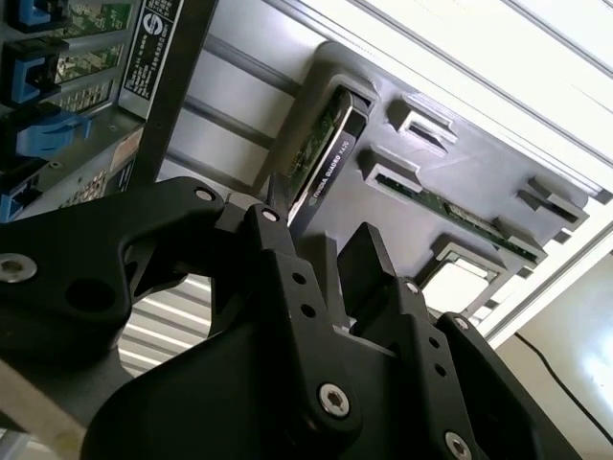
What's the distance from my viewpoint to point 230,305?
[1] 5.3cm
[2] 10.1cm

2

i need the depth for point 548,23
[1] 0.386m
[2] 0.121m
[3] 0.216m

3

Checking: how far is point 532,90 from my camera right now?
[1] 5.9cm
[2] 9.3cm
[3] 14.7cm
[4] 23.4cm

4

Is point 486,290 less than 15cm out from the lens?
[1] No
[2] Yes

1

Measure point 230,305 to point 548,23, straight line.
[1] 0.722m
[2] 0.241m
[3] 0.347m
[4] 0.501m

2

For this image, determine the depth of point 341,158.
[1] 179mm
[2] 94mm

1

